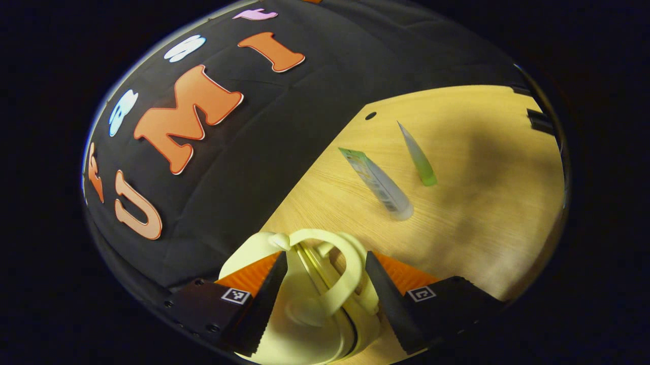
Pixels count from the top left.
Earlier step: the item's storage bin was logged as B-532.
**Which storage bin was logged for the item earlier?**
B-532

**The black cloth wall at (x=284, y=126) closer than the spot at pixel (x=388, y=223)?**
No

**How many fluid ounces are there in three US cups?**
There are 24 US fluid ounces in three US cups.

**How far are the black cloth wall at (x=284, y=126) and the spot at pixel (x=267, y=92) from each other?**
About 18.3 cm

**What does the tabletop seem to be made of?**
The tabletop looks like light-coloured wood or a wood-effect surface.

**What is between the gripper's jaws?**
A pale yellow object with a curved loop

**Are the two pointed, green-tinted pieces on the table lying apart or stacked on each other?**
Lying apart

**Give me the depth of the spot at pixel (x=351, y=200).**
About 36.8 cm

